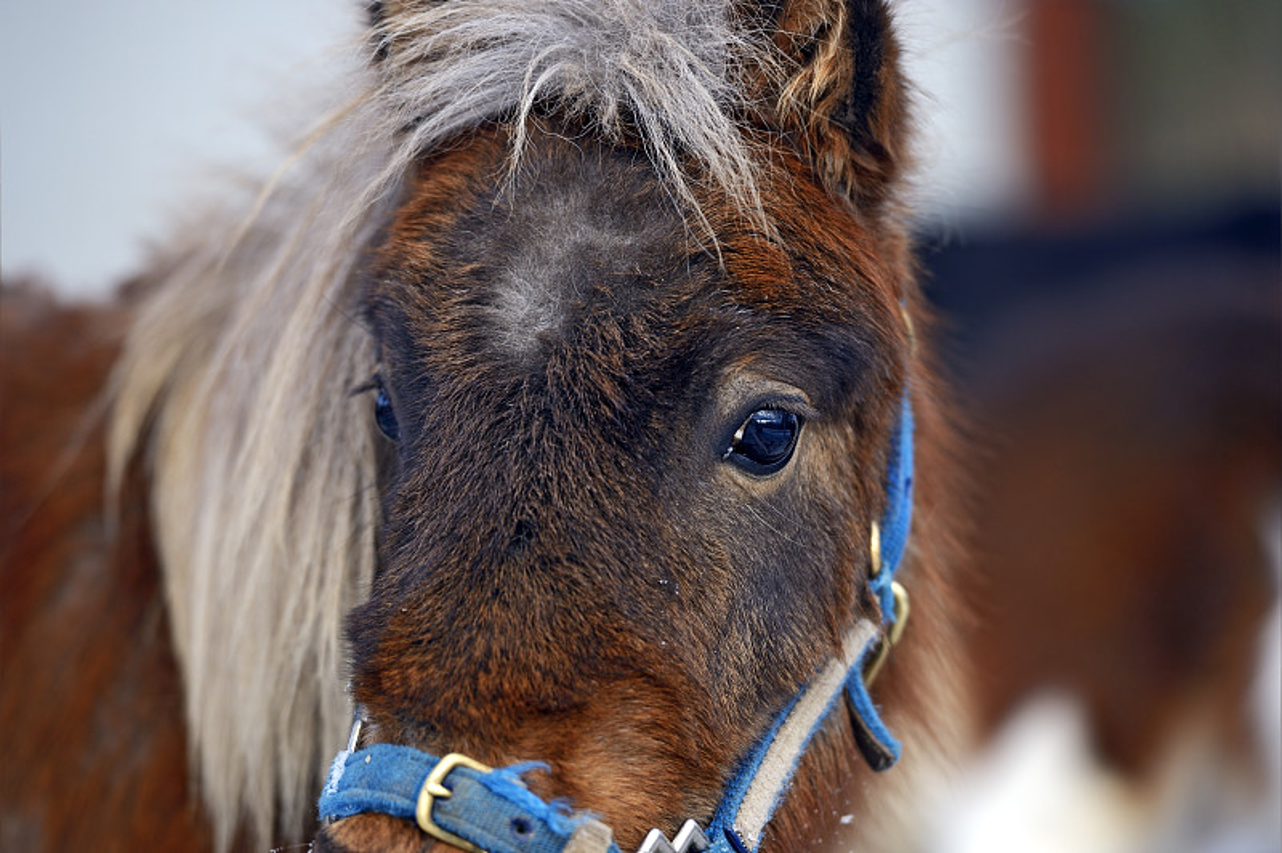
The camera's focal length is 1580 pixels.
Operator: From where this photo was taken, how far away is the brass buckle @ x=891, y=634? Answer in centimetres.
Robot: 57.0 cm.
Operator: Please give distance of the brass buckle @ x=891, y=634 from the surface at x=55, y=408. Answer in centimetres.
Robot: 36.9 cm.
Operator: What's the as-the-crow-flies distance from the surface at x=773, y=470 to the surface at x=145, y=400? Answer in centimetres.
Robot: 28.0 cm.
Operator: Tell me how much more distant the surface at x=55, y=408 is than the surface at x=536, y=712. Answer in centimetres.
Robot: 22.3 cm.
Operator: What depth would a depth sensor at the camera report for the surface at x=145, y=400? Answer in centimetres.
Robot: 64.1 cm.
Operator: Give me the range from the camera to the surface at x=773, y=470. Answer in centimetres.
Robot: 50.7 cm.
